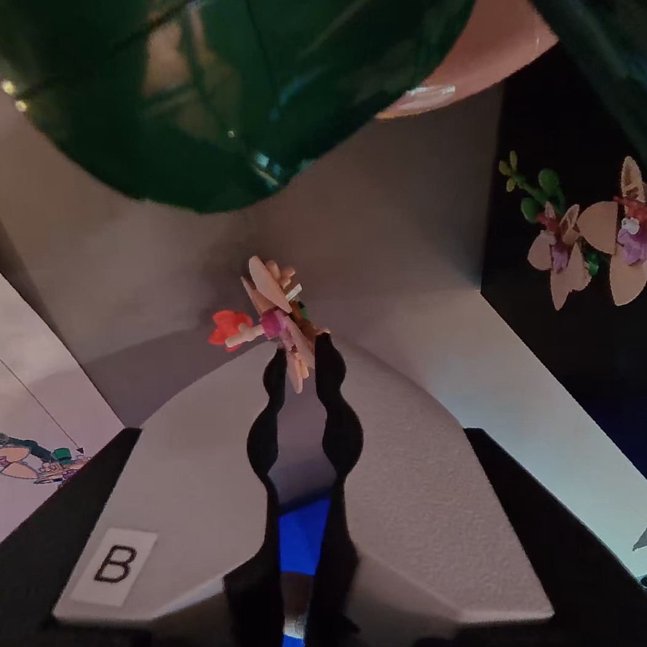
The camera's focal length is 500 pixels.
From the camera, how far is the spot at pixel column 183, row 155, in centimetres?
3.8 centimetres or so.
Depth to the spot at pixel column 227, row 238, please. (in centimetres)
About 16.0 centimetres.
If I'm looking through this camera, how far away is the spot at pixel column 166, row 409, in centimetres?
The spot at pixel column 166, row 409 sits about 9.6 centimetres away.
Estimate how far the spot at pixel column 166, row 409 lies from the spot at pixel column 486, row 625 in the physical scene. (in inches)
It's about 2.7 inches.
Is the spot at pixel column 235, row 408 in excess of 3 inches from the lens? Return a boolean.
true
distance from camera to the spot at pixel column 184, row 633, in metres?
I'd say 0.059 metres.
